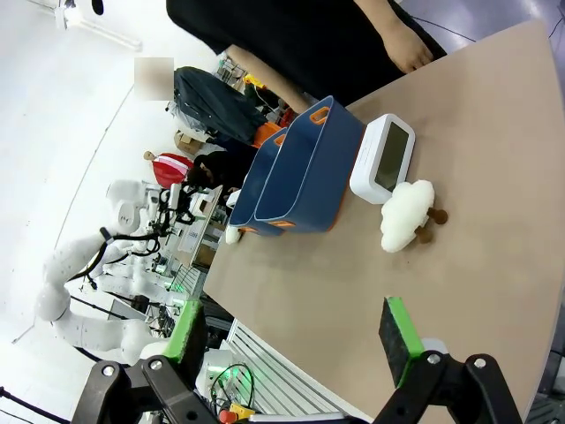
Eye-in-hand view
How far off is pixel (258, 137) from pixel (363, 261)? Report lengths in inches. Best guess: 55.1 inches.
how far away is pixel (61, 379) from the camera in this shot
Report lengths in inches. 110.2 inches from the camera.
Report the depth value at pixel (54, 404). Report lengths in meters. 2.355 meters, roughly.
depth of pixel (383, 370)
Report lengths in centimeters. It's roughly 35.8 centimeters from the lens.
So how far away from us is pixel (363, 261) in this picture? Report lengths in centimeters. Estimated at 48.9 centimeters.
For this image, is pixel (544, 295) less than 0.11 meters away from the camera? No
